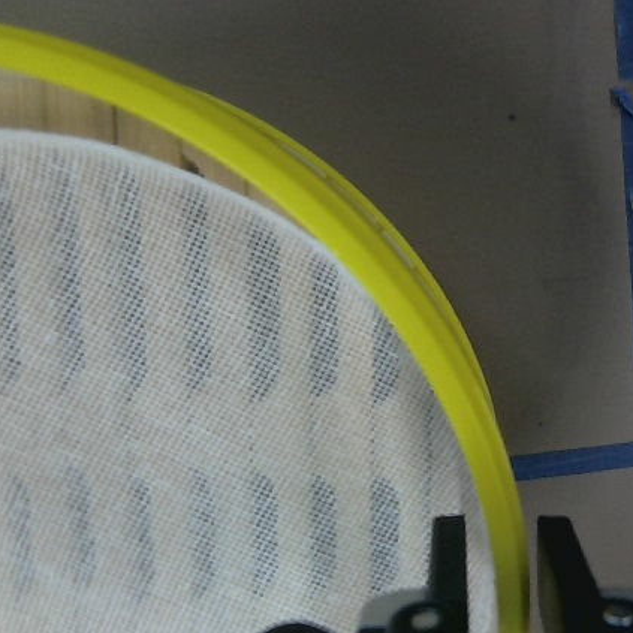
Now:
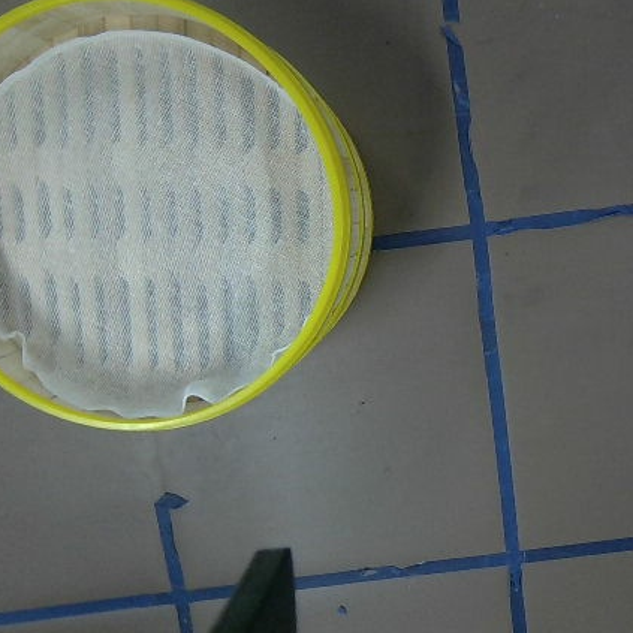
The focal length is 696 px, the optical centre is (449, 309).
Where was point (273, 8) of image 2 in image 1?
[295, 46]
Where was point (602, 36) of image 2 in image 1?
out of view
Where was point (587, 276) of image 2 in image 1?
out of view
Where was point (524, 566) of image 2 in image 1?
out of view
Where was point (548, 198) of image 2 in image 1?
out of view
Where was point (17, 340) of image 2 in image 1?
out of view
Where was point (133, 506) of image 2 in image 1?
out of view
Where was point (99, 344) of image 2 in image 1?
out of view
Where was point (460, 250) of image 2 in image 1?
[623, 485]
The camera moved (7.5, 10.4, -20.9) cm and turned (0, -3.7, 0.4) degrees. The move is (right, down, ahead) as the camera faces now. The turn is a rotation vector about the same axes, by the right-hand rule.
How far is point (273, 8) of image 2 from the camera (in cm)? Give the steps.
In image 1: (295, 46)
Lens distortion: small
Without the rotation = (295, 46) rotated by (0, 3.7, -0.4) degrees = (340, 50)
Parallax in x = 340 - 273 = 67 px
Pixels from centre = 340 - 449 = -109 px
Depth = (focal length × move right - pixels from centre × move ahead) / parallax = (696 × 7.5 - (-109) × (-20.9)) / 67 = (5220 - 2278.1) / 67 = 2941.9 / 67 = 43.9 cm
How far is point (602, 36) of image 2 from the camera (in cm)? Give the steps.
In image 1: out of view, so can't triangulate
Depth ≈ 44.2 cm
